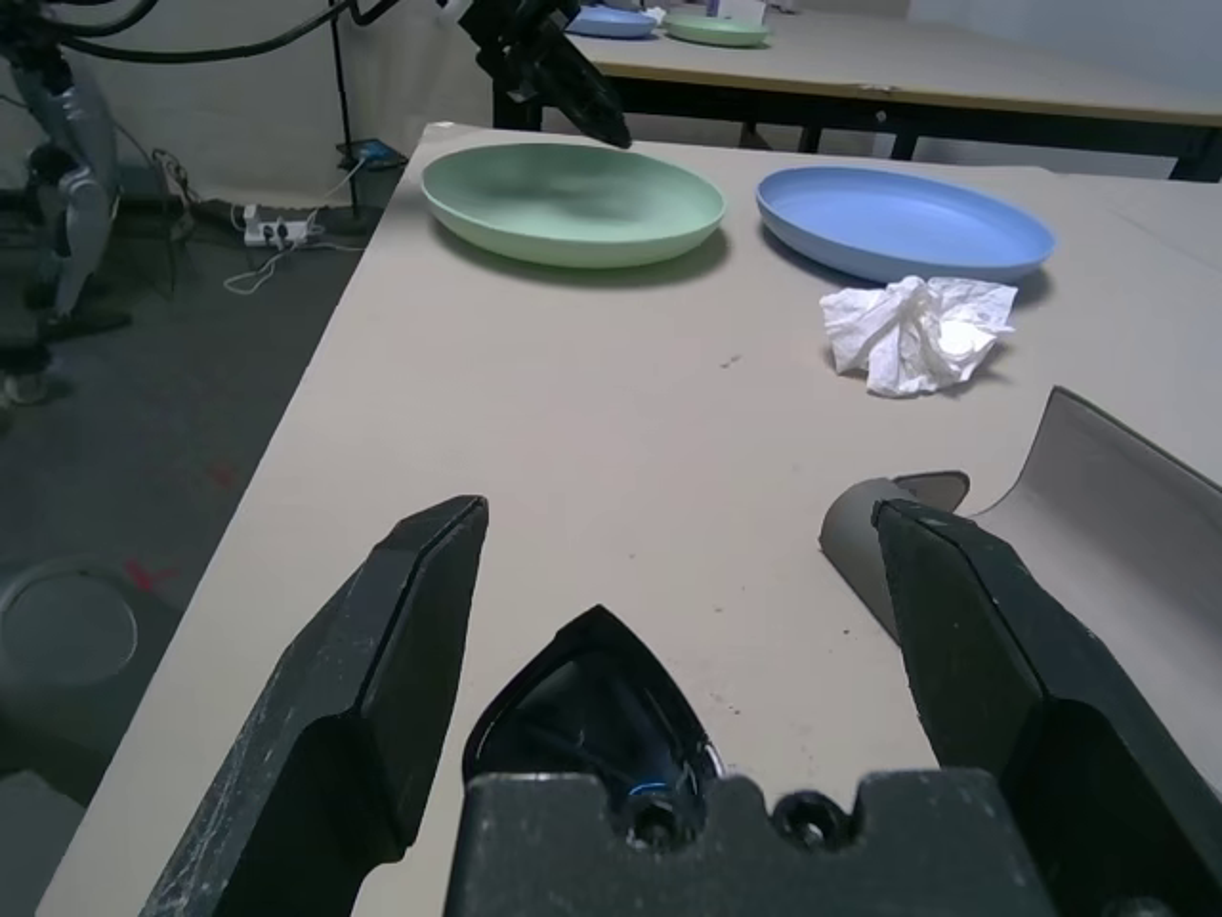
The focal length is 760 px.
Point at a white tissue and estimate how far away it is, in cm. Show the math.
Pixel: (919, 333)
Edges: (915, 278), (935, 391)
Size in the image = √((935 − 915)² + (391 − 278)²) = 115 px
Real size ≈ 5.4 cm
Depth = focal length × real size ÷ size in the image = 760 × 5.4 ÷ 115 = 35.7 cm
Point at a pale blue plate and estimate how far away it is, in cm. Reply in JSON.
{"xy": [875, 224], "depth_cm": 52.9}
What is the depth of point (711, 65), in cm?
106.9
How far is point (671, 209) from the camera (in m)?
0.518
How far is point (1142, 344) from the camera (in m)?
0.419
